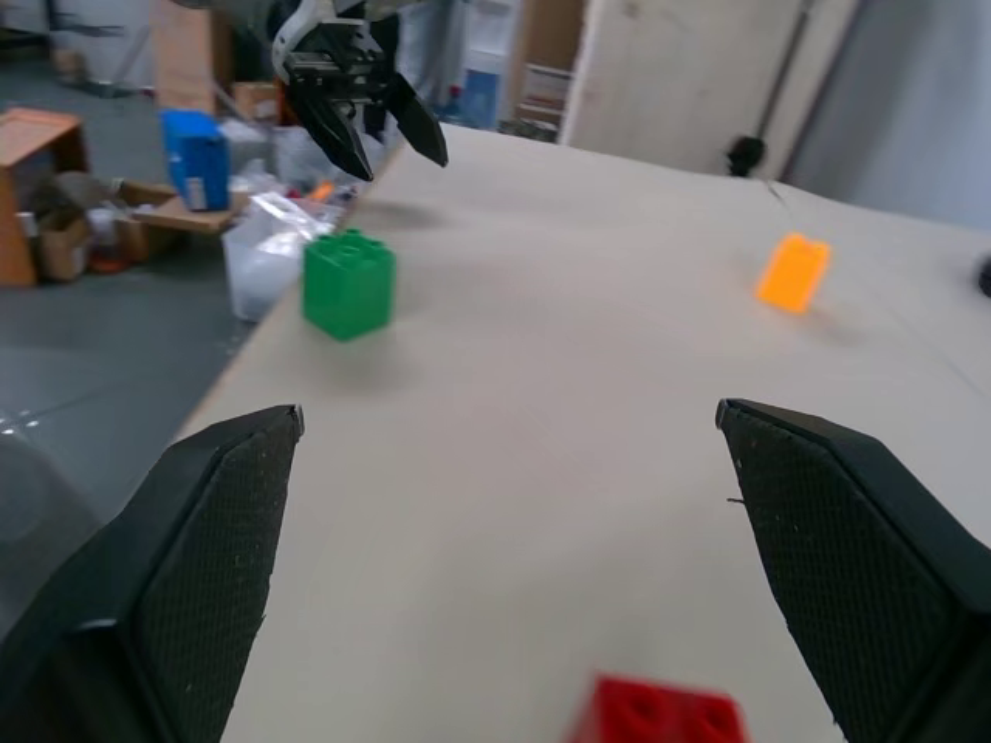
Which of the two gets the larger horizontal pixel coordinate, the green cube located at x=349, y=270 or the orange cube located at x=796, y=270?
the orange cube
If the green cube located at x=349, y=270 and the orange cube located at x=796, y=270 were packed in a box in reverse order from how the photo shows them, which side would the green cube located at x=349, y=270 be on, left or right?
right
